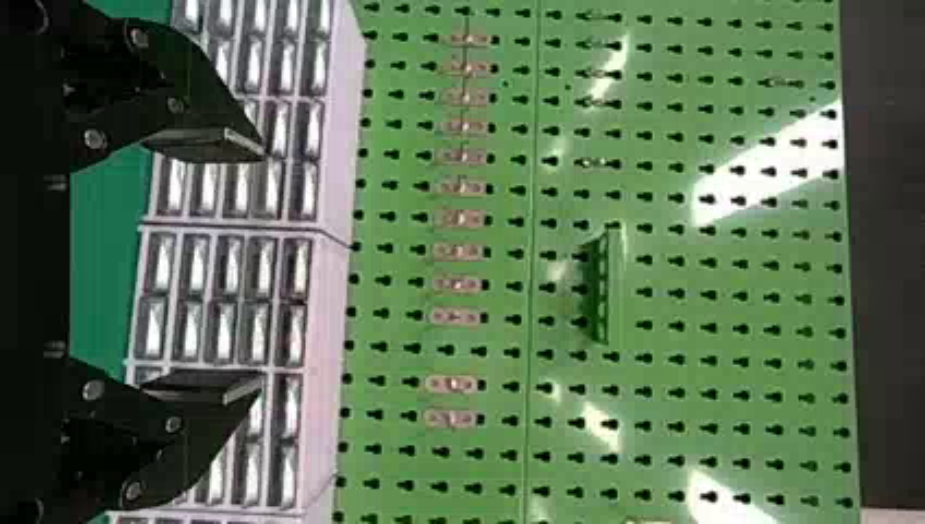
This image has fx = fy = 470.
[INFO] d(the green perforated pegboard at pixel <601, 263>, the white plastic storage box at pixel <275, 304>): 43.9 centimeters
